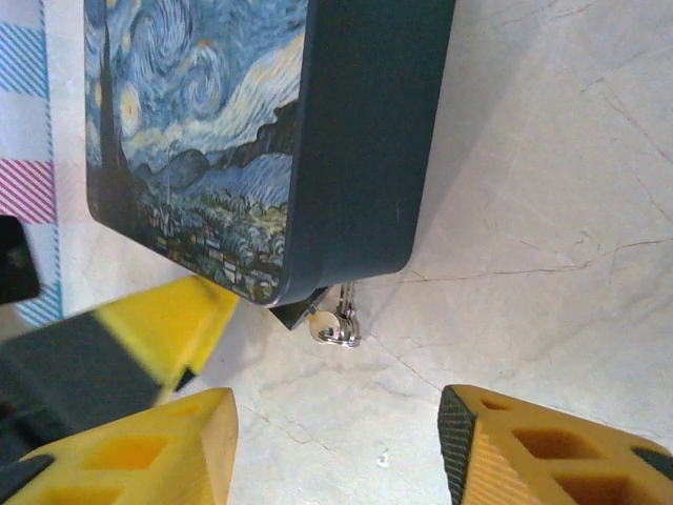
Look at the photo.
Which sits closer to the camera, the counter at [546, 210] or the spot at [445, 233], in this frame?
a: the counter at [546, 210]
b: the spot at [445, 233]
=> a
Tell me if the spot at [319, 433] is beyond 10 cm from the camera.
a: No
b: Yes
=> b
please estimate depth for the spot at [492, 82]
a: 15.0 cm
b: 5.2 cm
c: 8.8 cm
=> a
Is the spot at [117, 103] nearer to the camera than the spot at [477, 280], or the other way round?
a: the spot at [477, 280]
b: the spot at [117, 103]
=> a
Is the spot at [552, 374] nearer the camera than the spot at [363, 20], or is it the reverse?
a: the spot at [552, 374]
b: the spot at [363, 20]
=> b
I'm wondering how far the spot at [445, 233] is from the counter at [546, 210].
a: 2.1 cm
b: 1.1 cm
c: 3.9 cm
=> c
